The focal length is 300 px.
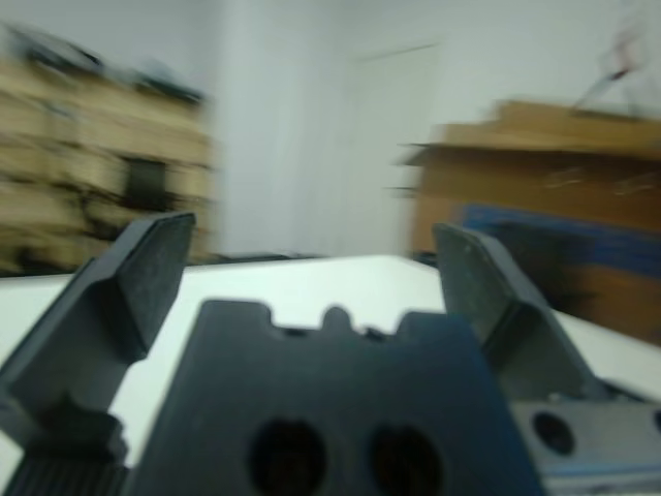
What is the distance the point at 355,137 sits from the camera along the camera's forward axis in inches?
117.88

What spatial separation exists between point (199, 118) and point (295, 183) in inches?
41.81

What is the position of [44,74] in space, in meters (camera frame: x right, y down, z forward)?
(-1.896, -1.228, 2.066)

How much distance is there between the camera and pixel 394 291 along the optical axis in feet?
2.290

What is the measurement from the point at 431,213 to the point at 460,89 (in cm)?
129.8

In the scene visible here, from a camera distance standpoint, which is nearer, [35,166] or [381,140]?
[35,166]

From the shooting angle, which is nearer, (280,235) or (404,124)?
(404,124)

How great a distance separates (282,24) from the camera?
9.028 ft

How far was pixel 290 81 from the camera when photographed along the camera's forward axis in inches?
114.01

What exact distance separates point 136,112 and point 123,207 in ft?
2.694

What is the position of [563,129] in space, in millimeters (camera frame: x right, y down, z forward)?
(1023, -497, 1238)

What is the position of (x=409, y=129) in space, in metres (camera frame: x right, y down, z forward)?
(0.799, -1.023, 2.586)

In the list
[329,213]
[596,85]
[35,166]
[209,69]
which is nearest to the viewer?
[596,85]

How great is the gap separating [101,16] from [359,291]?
10.949ft

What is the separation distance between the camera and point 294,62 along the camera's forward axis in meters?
2.883

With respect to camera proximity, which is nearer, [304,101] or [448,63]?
[448,63]

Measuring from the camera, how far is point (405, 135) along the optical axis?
2615 mm

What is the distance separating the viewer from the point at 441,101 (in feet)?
7.804

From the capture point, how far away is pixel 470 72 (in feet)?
7.268

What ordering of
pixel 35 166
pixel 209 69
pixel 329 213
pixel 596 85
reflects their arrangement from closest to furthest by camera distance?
1. pixel 596 85
2. pixel 35 166
3. pixel 209 69
4. pixel 329 213

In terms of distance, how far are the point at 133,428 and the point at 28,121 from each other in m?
2.806

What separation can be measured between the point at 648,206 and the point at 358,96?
2.437 meters

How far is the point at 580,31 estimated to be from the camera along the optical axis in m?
1.734
